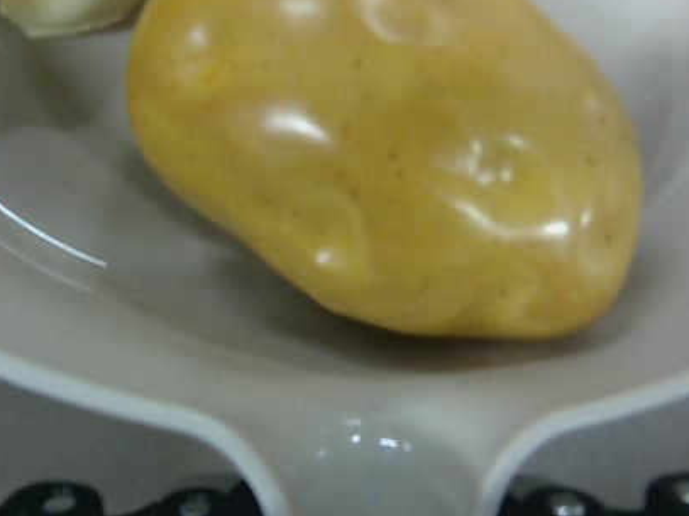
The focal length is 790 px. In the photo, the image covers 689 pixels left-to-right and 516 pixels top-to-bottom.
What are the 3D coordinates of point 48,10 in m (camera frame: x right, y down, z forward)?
(-0.058, -0.049, 0.151)

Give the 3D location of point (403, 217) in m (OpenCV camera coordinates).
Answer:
(0.010, -0.007, 0.134)

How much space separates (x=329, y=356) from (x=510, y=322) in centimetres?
3.4

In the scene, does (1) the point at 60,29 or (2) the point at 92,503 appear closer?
(2) the point at 92,503

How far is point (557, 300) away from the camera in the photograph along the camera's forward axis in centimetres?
13.9

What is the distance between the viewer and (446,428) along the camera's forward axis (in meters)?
0.124

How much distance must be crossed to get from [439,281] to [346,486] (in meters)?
0.038

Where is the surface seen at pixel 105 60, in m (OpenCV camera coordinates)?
(-0.050, -0.042, 0.164)

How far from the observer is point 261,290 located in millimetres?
169

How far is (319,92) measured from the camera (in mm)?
134

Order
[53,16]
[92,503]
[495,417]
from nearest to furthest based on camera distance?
[92,503], [495,417], [53,16]

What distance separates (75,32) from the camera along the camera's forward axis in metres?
0.159

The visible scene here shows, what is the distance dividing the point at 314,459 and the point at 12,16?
10.5cm

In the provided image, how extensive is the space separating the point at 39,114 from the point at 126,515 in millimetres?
93

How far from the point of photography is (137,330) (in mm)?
148

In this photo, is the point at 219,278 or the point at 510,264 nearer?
the point at 510,264

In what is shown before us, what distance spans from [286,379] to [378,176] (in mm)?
38

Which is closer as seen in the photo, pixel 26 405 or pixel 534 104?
pixel 534 104

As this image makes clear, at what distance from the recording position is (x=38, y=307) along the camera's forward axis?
14.1 centimetres

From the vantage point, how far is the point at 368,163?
5.27 inches

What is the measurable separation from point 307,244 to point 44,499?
6.0cm

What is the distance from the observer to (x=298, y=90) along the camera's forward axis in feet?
0.439

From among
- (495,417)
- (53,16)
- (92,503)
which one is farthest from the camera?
(53,16)
